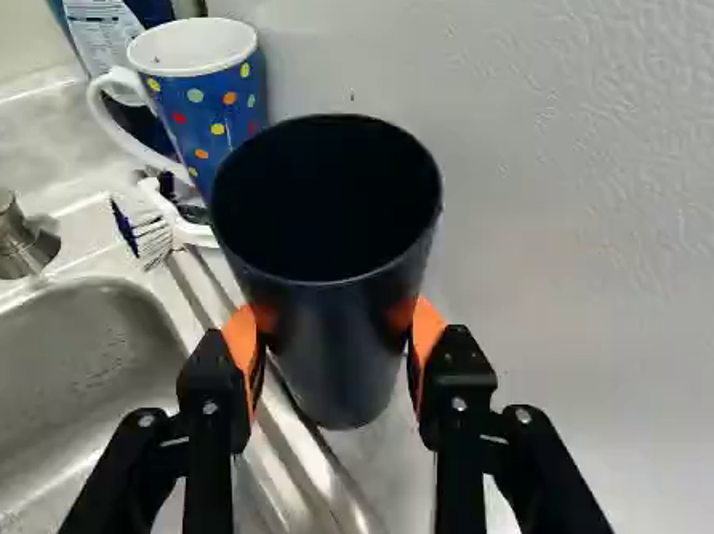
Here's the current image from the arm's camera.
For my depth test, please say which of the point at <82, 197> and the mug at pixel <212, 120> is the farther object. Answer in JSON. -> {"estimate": "point at <82, 197>"}
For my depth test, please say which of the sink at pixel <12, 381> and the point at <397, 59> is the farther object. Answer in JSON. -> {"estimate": "sink at pixel <12, 381>"}
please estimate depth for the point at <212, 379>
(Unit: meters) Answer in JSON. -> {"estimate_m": 0.122}
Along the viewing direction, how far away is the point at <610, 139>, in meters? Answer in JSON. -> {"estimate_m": 0.122}
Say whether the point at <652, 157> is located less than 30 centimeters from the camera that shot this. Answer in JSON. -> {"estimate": true}
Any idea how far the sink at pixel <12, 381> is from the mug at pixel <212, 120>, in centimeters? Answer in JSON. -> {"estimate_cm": 28.7}
